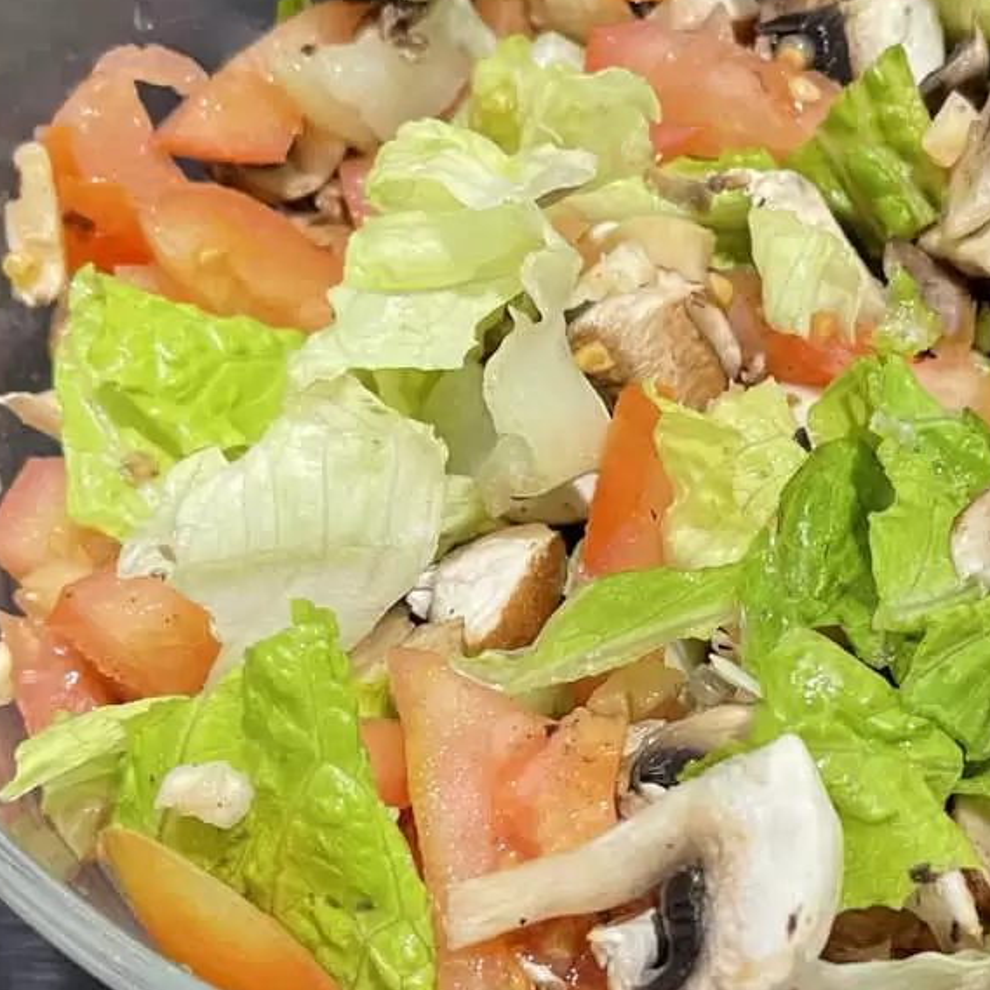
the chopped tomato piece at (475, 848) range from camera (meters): 0.256
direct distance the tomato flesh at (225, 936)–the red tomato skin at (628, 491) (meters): 0.070
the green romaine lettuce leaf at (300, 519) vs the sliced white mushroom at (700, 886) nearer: sliced white mushroom
